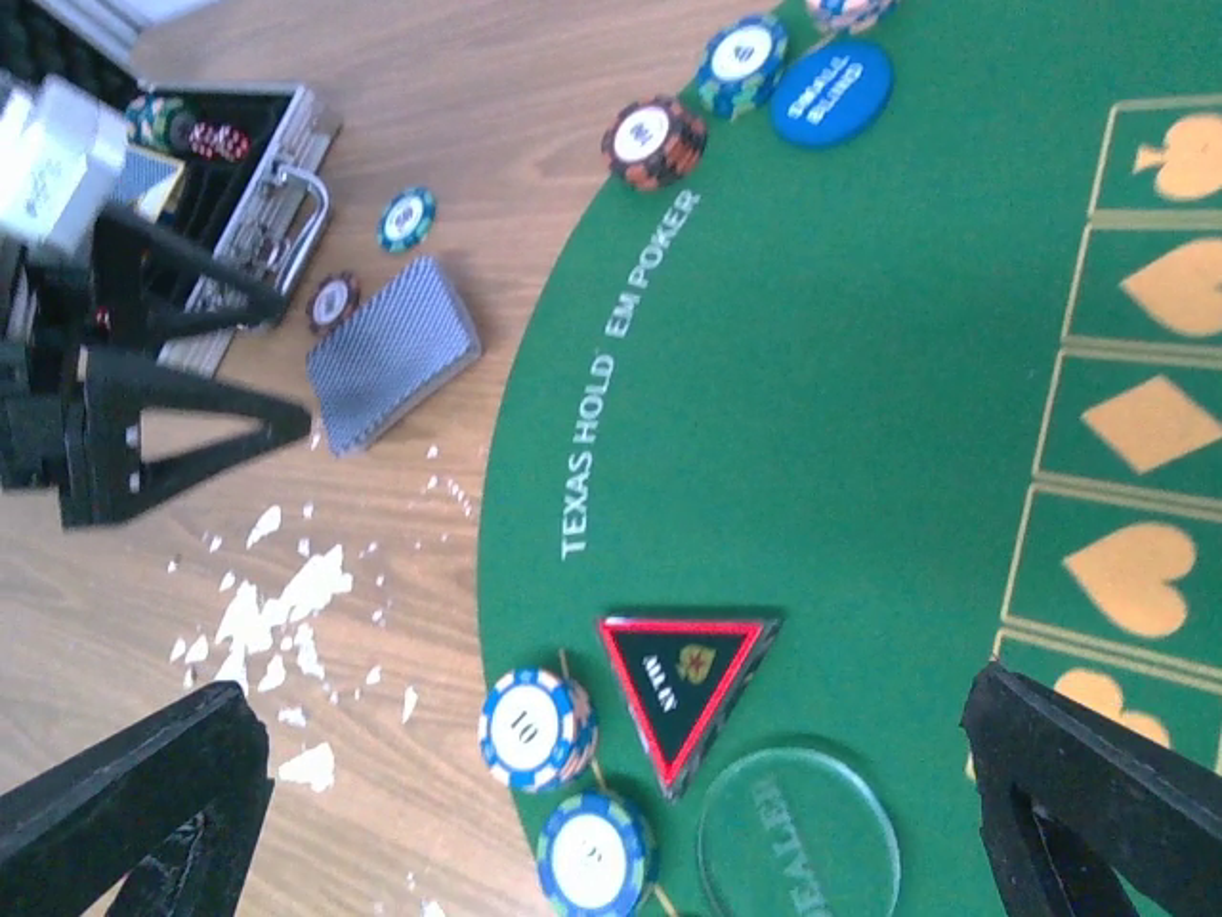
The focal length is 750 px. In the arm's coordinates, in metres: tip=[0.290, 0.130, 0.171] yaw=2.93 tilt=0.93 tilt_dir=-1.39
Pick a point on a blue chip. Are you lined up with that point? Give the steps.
Blue chip: pixel (833, 94)
Going straight down, the gripper lands at: (861, 737)
Gap right in the image ≈ 0.023 m (measured parallel to the ground, though from here the point appears left of the landing spot)
Gap up in the image ≈ 0.242 m
Image right, in the arm's axes = (cos(yaw), sin(yaw)) = (cos(2.93), sin(2.93)) = (-0.978, 0.210)
Image up, in the arm's axes = (-sin(yaw), cos(yaw)) = (-0.210, -0.978)
Move = gap right · image right + gap up · image up = 0.023 · (-0.978, 0.210) + 0.242 · (-0.210, -0.978) = (-0.073, -0.232) m
Target = tip + move = (0.290, 0.130) + (-0.073, -0.232) = (0.217, -0.102) m
Length of the move = √((-0.073)² + (-0.232)²) = 0.243 m
Lined up (within 0.02 m)? 0.243 ≥ 0.02, so no
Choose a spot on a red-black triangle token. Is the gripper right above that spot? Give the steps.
Red-black triangle token: pixel (684, 669)
Going straight down, the gripper lands at: (861, 737)
Gap right in the image ≈ -0.053 m
Gap up in the image ≈ 0.022 m
Image right, in the arm's axes = (cos(yaw), sin(yaw)) = (cos(2.93), sin(2.93)) = (-0.978, 0.210)
Image up, in the arm's axes = (-sin(yaw), cos(yaw)) = (-0.210, -0.978)
Move = gap right · image right + gap up · image up = -0.053 · (-0.978, 0.210) + 0.022 · (-0.210, -0.978) = (0.047, -0.033) m
Target = tip + move = (0.290, 0.130) + (0.047, -0.033) = (0.337, 0.097) m
Length of the move = √(0.047² + (-0.033)²) = 0.057 m
Lined up (within 0.02 m)? 0.057 ≥ 0.02, so no
